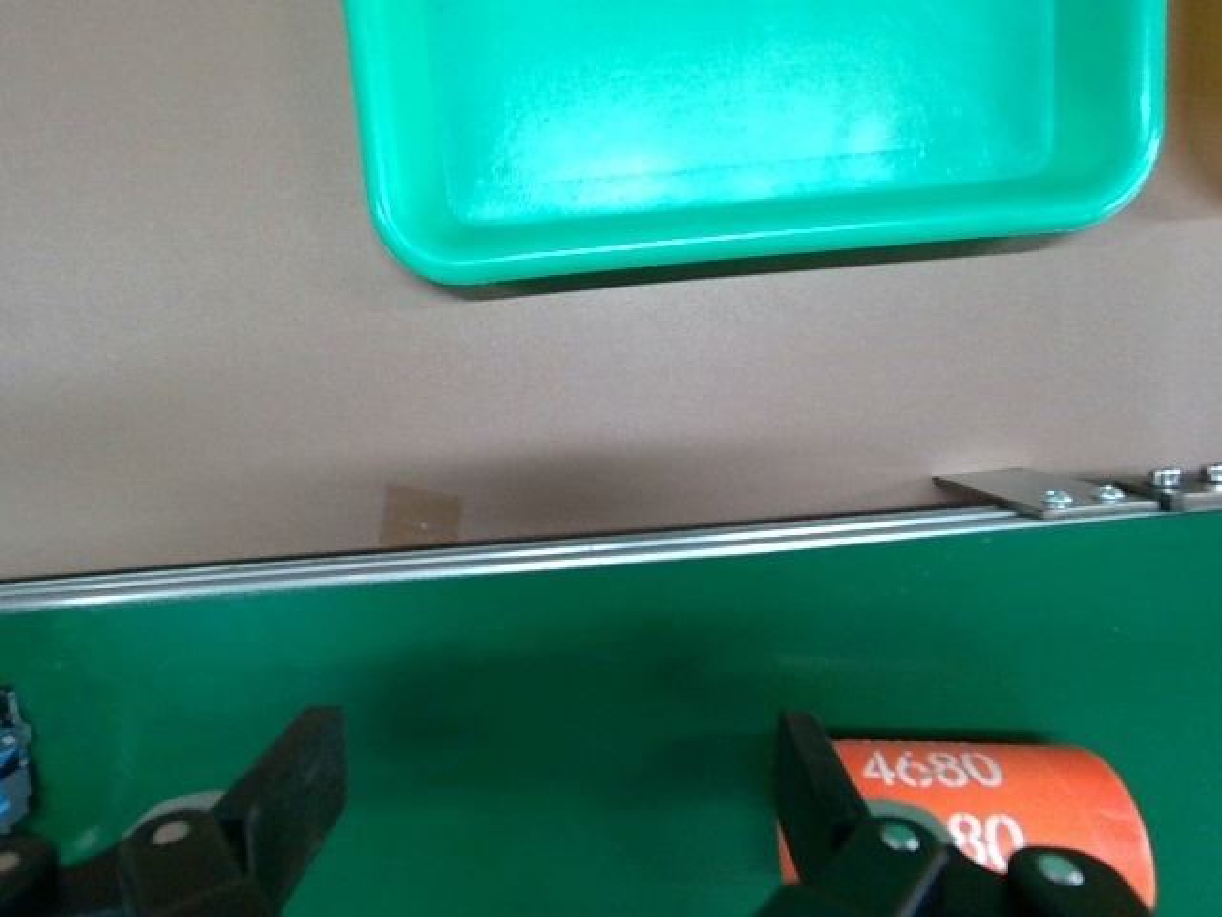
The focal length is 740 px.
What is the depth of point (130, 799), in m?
0.216
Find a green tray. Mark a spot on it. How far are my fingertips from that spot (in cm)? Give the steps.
Where the fingertips would meet: at (567, 730), depth ≈ 16.4 cm
Green tray: at (631, 251), depth ≈ 23.7 cm
Ahead = object depth - fingertip depth = 23.7 - 16.4 = 7.3 cm
Right of the fingertips ≈ 1.6 cm
Down from the fingertips ≈ -12.7 cm
Distance = √(ahead² + right² + down²) = √(7.3² + 1.6² + (-12.7)²) = 14.7 cm
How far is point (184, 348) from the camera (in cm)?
26.9
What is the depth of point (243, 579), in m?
0.215
